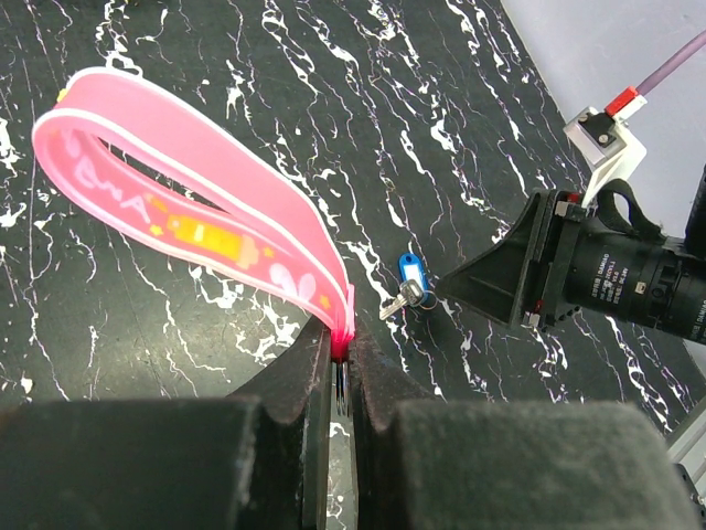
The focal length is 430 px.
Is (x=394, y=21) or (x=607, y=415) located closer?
(x=607, y=415)

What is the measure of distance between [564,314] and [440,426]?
1.015ft

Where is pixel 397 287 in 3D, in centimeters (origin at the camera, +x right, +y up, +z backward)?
(4.8, -1.8, -39.8)

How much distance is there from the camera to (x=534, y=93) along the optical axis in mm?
591

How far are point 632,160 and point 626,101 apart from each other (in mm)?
41

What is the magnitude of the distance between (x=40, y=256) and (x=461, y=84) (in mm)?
477

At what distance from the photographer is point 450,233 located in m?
0.446

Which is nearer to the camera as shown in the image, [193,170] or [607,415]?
[607,415]

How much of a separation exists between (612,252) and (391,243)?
0.612 ft

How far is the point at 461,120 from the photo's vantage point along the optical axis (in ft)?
1.667

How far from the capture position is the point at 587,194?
0.283 m

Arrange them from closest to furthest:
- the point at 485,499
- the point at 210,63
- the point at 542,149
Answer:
the point at 485,499
the point at 210,63
the point at 542,149

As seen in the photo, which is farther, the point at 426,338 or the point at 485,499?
the point at 426,338

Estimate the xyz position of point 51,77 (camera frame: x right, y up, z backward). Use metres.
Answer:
(-0.224, 0.145, -0.325)

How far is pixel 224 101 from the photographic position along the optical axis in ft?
1.255

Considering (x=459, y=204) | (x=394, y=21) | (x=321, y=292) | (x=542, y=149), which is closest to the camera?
(x=321, y=292)

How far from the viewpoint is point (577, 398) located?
0.450 metres

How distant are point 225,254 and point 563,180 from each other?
1.838ft

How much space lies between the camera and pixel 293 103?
0.413 meters

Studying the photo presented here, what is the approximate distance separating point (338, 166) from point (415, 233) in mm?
99

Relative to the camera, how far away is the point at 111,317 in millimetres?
293

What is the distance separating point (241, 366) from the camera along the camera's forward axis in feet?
1.045

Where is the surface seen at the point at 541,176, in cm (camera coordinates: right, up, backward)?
(24.6, 11.5, -53.9)
